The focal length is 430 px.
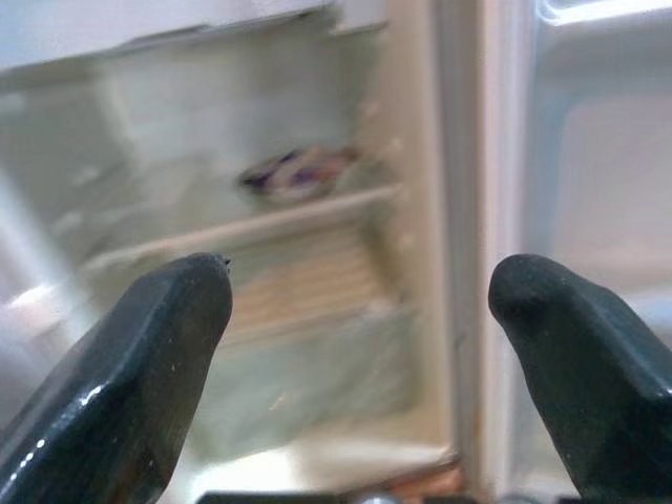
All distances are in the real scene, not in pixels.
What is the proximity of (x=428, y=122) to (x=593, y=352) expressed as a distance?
397mm

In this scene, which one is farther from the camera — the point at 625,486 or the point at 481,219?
the point at 481,219

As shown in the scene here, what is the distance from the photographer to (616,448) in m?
0.07

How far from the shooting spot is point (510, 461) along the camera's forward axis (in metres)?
0.46

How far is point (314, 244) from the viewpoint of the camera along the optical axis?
78.4cm

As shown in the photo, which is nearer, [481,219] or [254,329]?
[481,219]

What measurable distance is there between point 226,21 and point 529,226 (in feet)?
1.11

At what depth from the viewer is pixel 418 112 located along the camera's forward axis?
17.67 inches

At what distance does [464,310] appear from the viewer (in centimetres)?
47.8

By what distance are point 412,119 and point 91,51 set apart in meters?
0.32

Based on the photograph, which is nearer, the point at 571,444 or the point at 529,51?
the point at 571,444

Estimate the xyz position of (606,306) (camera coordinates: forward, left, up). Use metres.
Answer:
(0.071, -0.044, -0.009)

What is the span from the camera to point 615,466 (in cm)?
6.6

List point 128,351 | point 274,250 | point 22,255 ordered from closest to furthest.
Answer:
1. point 128,351
2. point 22,255
3. point 274,250

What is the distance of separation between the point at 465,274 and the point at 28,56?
46.8cm

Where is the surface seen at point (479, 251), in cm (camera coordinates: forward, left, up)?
(41.0, -13.3, -0.1)

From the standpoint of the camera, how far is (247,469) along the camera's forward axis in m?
0.68

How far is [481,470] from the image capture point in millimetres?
527

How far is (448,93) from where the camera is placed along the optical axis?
384 mm

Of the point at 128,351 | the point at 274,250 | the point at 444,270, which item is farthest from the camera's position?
the point at 274,250

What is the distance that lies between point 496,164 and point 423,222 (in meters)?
0.18

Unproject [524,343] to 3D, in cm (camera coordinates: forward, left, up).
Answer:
(9.1, -3.9, -2.0)

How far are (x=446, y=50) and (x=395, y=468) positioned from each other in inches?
22.97
